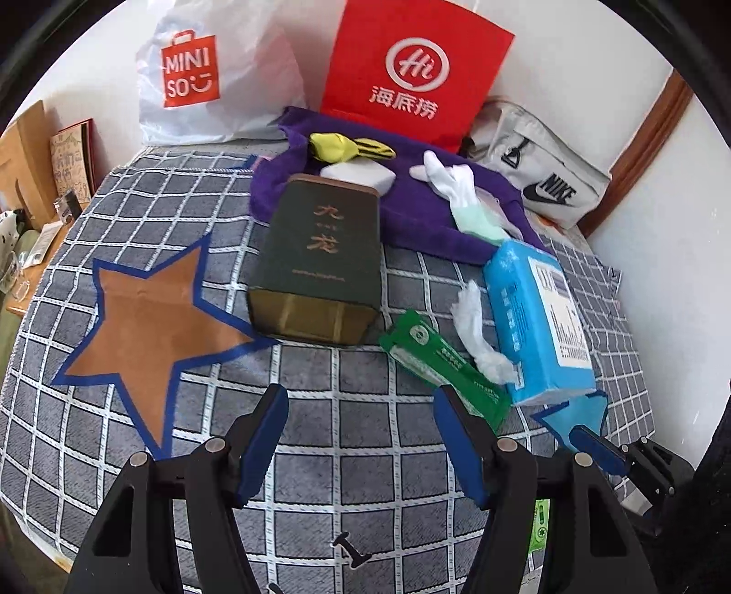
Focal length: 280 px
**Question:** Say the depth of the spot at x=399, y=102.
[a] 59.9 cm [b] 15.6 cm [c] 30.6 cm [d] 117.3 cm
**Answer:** [c]

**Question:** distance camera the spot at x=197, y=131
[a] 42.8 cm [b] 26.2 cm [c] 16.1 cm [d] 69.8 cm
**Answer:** [b]

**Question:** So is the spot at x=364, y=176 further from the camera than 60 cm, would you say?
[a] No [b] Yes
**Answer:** [a]

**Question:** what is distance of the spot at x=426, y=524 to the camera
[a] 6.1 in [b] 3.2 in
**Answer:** [a]

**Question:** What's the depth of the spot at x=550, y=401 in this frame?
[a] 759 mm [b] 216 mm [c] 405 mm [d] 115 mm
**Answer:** [b]

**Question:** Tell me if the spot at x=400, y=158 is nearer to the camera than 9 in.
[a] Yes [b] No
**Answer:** [b]

